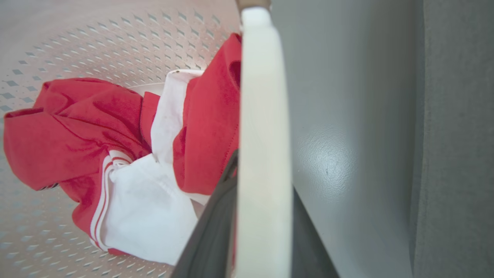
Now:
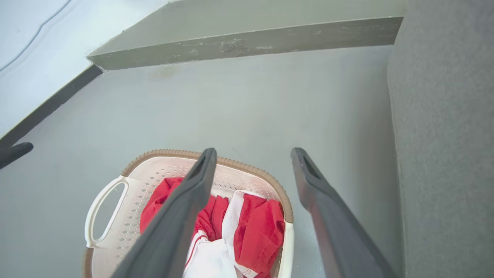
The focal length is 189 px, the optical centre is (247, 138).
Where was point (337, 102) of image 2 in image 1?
out of view
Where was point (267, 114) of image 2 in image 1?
out of view
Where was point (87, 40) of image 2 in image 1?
out of view
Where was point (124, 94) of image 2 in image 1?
out of view
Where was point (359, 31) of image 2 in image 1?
out of view
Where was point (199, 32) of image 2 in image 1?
out of view
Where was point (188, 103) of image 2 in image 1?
out of view
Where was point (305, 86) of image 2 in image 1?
out of view
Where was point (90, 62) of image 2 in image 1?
out of view
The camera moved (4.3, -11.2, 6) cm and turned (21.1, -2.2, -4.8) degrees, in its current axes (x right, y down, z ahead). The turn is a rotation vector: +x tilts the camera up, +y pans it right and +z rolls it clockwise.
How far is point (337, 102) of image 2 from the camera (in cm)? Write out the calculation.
In image 1: out of view, so can't triangulate
Estimated depth ~ 41.5 cm
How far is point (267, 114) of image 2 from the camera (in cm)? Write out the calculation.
In image 1: out of view, so can't triangulate
Estimated depth ~ 45.0 cm
